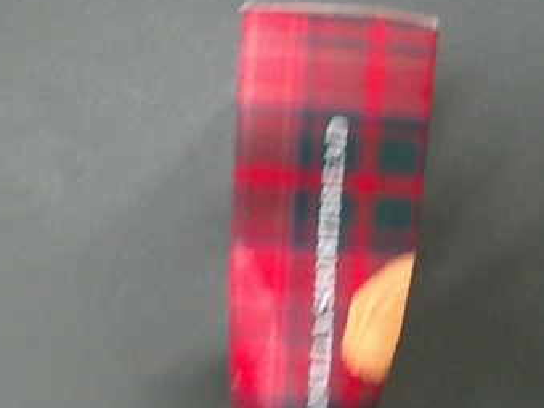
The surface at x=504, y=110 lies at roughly 227 mm from the camera.
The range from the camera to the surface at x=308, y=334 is 134 mm.
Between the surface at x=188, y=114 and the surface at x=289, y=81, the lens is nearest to the surface at x=289, y=81.
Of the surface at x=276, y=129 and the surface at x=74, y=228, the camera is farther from the surface at x=74, y=228.
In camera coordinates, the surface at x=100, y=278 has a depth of 237 mm.
